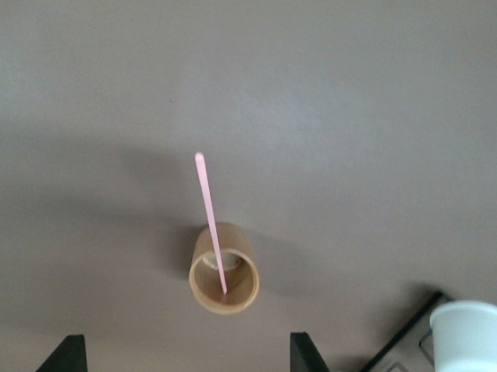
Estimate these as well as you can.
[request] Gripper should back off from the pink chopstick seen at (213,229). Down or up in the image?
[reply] down
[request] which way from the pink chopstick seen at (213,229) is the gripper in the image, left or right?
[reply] left
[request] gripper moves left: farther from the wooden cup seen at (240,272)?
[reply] Yes
